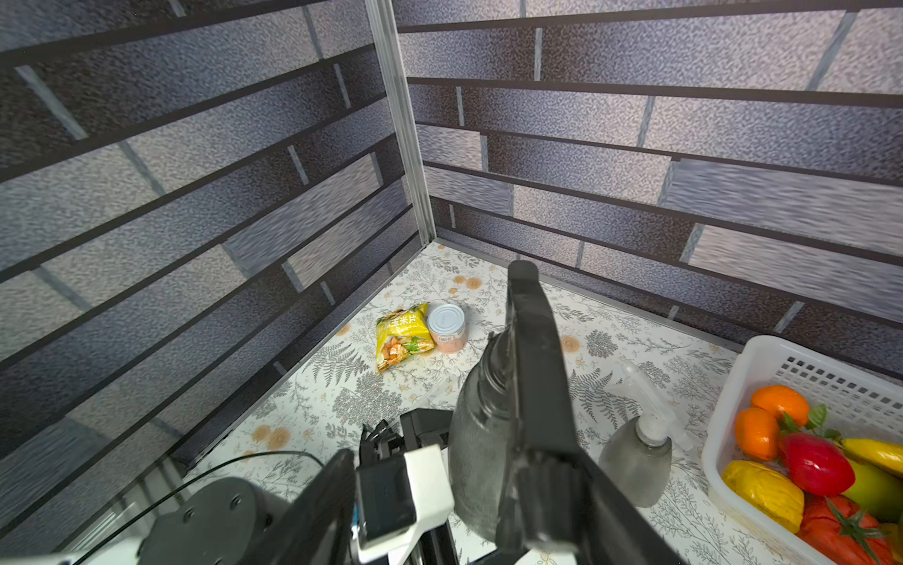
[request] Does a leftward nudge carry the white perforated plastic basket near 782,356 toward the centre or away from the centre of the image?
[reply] toward the centre
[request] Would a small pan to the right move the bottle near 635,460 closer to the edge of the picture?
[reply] no
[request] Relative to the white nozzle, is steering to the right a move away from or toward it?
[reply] toward
